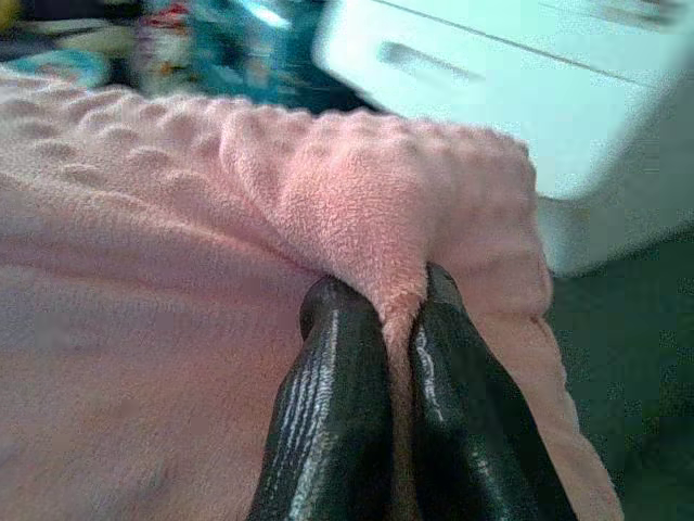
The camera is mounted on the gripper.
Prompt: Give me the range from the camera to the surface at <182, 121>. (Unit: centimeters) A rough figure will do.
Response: 13 cm

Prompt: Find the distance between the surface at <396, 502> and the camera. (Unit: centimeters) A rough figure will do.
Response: 6 cm

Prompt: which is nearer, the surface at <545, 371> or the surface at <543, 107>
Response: the surface at <545, 371>

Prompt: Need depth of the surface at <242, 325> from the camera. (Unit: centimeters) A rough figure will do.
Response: 10 cm

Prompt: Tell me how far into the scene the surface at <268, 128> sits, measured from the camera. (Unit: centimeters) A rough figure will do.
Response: 13 cm

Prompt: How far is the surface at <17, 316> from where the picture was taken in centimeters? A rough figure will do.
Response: 8 cm

